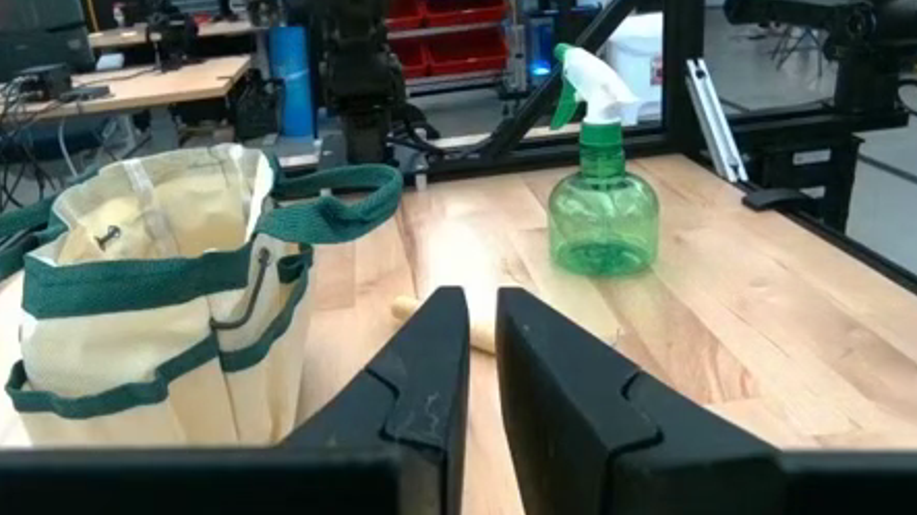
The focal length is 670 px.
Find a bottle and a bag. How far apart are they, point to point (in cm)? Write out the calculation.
Bottle: pixel (605, 199), depth ≈ 50.1 cm
Bag: pixel (166, 263), depth ≈ 25.8 cm
Gap across the image ≈ 23.6 cm
Depth gap = 50.1 − 25.8 = 24.3 cm
Total distance = √(gap across the image² + depth gap²) = √(23.6² + 24.3²) = 33.9 cm
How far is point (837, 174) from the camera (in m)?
0.80
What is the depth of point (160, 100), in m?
1.95
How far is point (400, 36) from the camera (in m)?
4.51
